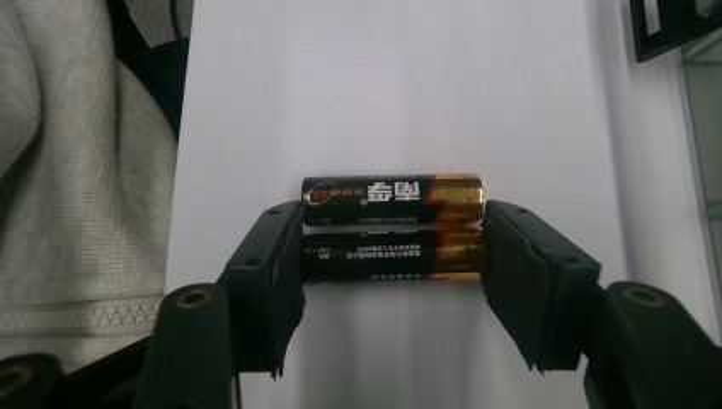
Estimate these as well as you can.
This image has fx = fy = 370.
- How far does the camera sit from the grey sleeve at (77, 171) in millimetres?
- 133 mm
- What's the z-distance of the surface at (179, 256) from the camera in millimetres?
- 112 mm
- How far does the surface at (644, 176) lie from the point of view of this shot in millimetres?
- 112 mm
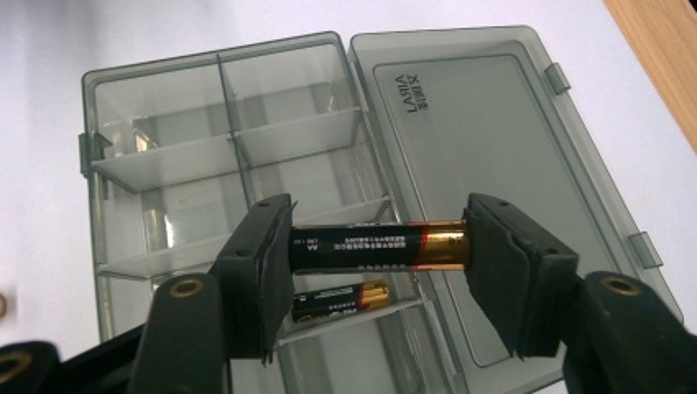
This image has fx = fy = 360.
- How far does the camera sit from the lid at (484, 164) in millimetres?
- 218 mm
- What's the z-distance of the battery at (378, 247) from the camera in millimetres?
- 83 mm
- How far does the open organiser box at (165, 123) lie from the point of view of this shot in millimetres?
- 212 mm
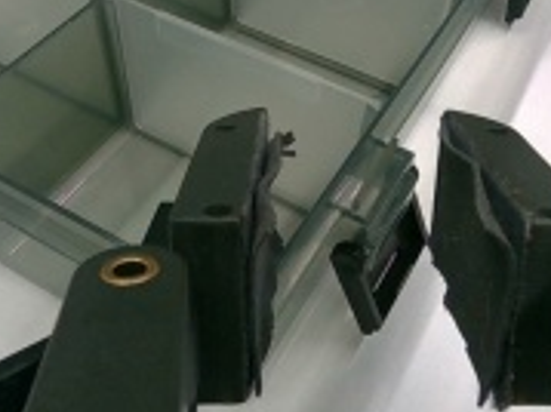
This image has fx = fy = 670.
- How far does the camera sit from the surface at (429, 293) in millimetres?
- 148 mm
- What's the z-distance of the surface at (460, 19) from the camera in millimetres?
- 150 mm
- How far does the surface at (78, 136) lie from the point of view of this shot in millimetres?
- 155 mm
